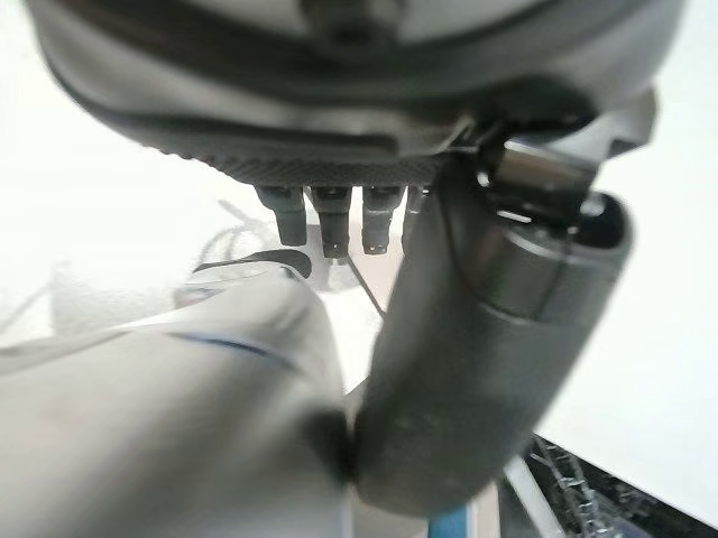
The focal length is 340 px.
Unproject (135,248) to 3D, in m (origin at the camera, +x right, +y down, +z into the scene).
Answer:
(-0.392, -0.058, 0.565)

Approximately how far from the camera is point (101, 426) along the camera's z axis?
0.253ft

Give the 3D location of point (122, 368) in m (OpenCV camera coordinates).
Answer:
(-0.065, 0.022, 0.089)

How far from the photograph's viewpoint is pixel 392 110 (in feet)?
0.172

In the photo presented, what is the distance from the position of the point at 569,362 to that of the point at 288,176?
0.216 ft

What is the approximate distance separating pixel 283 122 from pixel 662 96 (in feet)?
0.737

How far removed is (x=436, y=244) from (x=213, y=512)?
0.075m

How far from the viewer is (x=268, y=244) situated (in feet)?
2.173

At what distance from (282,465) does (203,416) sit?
2.3cm

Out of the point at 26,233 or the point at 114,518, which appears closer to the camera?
the point at 114,518

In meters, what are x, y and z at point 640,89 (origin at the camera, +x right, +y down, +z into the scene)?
(0.039, -0.029, 0.051)

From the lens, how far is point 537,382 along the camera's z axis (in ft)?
0.186

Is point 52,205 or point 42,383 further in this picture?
point 52,205

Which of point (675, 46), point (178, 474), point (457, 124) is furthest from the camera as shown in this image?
point (675, 46)

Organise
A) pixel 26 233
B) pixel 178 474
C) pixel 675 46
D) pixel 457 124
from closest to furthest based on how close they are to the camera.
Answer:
1. pixel 457 124
2. pixel 178 474
3. pixel 675 46
4. pixel 26 233

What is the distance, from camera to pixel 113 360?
9.0 cm

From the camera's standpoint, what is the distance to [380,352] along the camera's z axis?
73 mm

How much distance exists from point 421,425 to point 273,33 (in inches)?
2.68

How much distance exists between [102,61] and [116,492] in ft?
0.257

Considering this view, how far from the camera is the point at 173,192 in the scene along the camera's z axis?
0.586 meters

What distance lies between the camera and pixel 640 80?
49 millimetres

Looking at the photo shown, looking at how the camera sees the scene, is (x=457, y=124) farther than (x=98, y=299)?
No

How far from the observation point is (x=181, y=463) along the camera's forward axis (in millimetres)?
77
